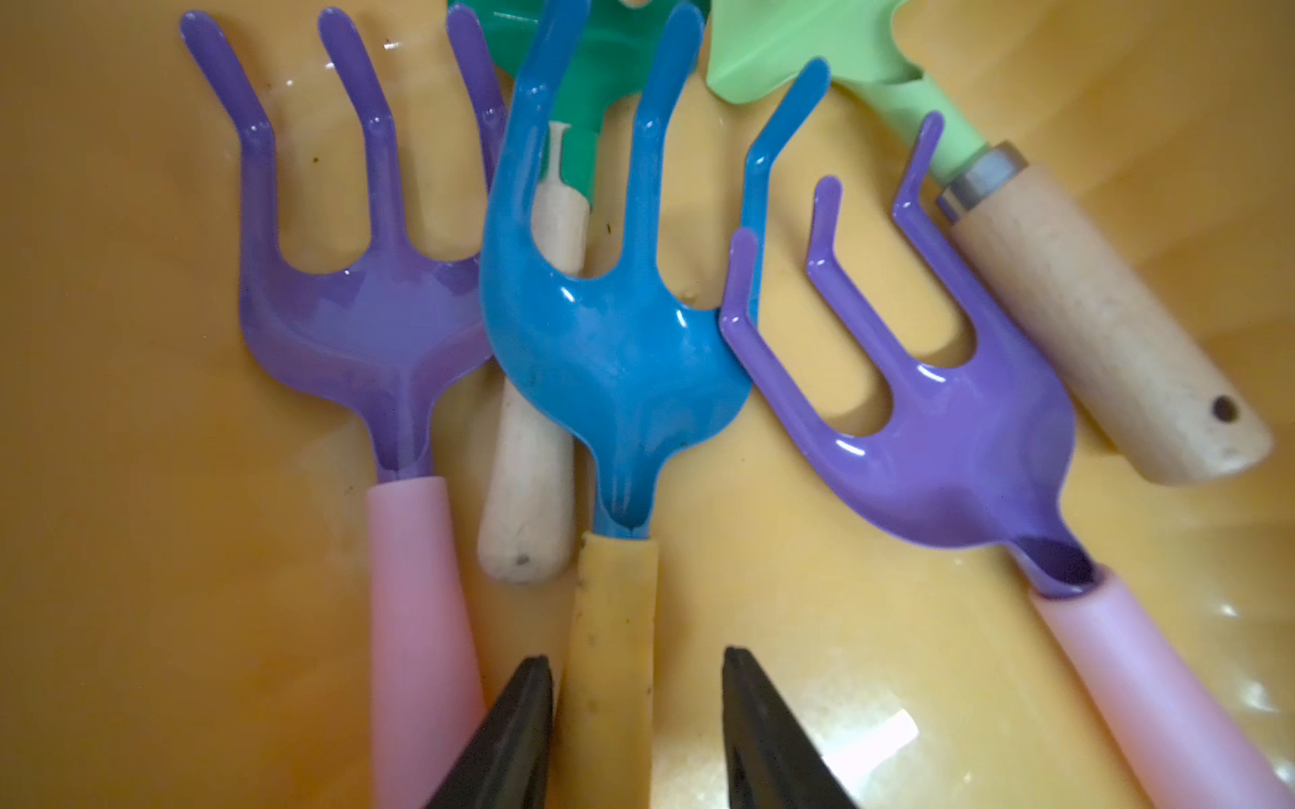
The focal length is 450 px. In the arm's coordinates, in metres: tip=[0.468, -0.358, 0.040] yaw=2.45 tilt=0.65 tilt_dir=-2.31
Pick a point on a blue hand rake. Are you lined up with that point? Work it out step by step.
Blue hand rake: pixel (616, 351)
Spot straight below the gripper: (638, 667)
Error right in the image ≈ -0.005 m
Error up in the image ≈ 0.064 m
Image right, in the arm's axes = (cos(yaw), sin(yaw)) = (cos(2.45), sin(2.45)) = (-0.770, 0.638)
Image up, in the arm's axes = (-sin(yaw), cos(yaw)) = (-0.638, -0.770)
Move = error right × image right + error up × image up = -0.005 × (-0.770, 0.638) + 0.064 × (-0.638, -0.770) = (-0.037, -0.052) m
New position = tip + move = (0.468, -0.358) + (-0.037, -0.052) = (0.431, -0.410) m
Length of the move = √((-0.037)² + (-0.052)²) = 0.064 m
Lined up (within 0.02 m)? 0.064 ≥ 0.02, so no
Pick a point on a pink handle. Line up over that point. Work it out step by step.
Pink handle: pixel (420, 621)
Spot straight below the gripper: (638, 667)
Error right in the image ≈ -0.047 m
Error up in the image ≈ 0.009 m
Image right, in the arm's axes = (cos(yaw), sin(yaw)) = (cos(2.45), sin(2.45)) = (-0.770, 0.638)
Image up, in the arm's axes = (-sin(yaw), cos(yaw)) = (-0.638, -0.770)
Move = error right × image right + error up × image up = -0.047 × (-0.770, 0.638) + 0.009 × (-0.638, -0.770) = (0.030, -0.037) m
New position = tip + move = (0.468, -0.358) + (0.030, -0.037) = (0.498, -0.395) m
Length of the move = √(0.030² + (-0.037)²) = 0.048 m
Lined up before the move (within 0.02 m)? 0.048 ≥ 0.02, so no
